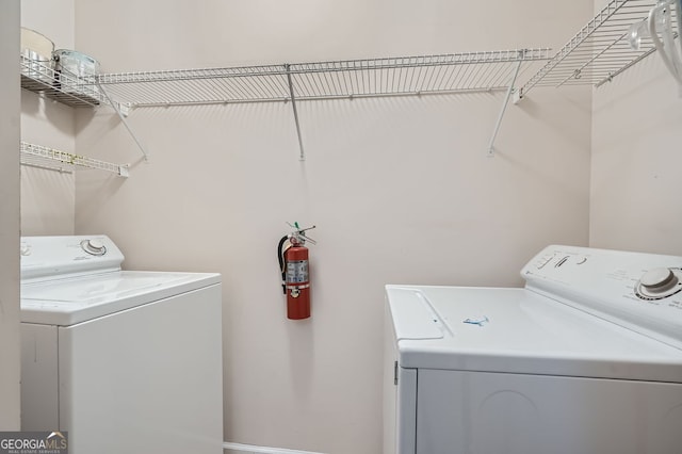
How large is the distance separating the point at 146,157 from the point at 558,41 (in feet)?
7.08

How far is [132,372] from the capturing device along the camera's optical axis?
81 centimetres

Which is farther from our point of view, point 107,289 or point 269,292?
point 269,292

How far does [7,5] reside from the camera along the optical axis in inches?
15.7

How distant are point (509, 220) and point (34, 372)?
175 cm

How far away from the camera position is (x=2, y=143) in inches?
15.6

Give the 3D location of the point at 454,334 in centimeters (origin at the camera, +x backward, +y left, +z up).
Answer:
(-63, -28, -26)

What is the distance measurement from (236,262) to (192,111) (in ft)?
2.82

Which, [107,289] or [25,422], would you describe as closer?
[25,422]

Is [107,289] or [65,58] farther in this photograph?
[65,58]

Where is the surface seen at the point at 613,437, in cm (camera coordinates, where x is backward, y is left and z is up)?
(-50, -53, -41)

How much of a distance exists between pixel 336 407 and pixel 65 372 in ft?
3.59

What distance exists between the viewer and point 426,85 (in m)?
1.27

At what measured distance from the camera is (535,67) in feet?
3.96

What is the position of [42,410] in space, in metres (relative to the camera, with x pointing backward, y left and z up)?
(-0.66, 0.76, -0.47)

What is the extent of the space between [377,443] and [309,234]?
1102 millimetres

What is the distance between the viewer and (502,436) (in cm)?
53

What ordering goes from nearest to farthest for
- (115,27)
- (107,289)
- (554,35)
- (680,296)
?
(680,296) < (107,289) < (554,35) < (115,27)

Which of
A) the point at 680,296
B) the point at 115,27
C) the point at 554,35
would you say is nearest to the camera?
the point at 680,296

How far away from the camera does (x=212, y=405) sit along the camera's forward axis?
3.92ft

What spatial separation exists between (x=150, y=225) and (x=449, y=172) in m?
1.61

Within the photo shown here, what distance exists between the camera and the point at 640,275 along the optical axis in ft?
2.25

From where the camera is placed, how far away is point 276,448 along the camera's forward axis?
1.33 metres
